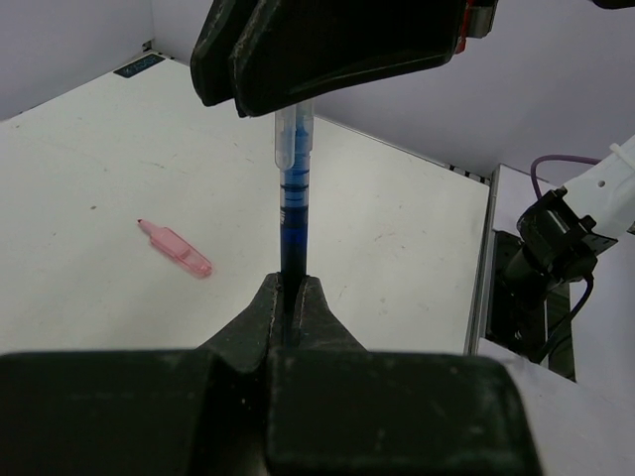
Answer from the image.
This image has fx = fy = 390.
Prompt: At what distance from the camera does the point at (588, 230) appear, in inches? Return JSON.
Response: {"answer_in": 15.6}

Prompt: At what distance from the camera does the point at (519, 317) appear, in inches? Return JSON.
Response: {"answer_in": 19.2}

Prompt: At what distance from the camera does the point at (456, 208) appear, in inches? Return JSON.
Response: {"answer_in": 24.6}

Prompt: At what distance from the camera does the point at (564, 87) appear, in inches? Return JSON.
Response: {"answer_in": 23.8}

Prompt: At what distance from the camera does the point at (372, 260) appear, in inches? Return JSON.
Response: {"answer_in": 20.4}

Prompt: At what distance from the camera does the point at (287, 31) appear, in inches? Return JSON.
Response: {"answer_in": 3.6}

